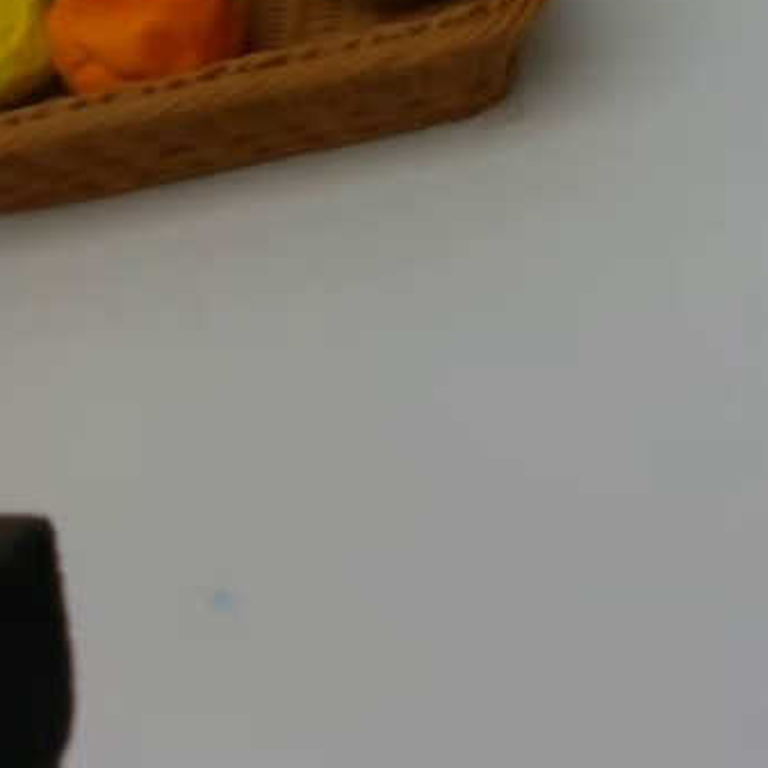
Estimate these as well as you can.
How far must the jaws travel forward to reach the level of the shallow orange-tan wicker basket at <281, 96>?
(A) 0.385 m (B) 0.842 m
A
Give me the side offset to the shallow orange-tan wicker basket at <281, 96>, measured from the fingertips.
(A) left 0.111 m (B) right 0.111 m
A
